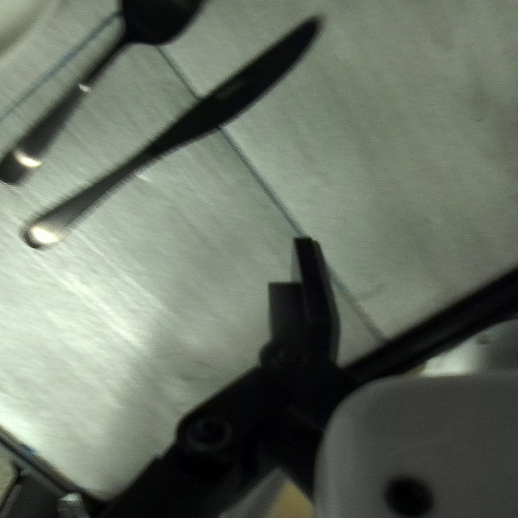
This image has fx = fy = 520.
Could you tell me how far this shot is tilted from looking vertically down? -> 27 degrees.
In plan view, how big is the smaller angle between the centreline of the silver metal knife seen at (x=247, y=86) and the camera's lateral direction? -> 34 degrees.
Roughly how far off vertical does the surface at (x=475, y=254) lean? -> 90 degrees.
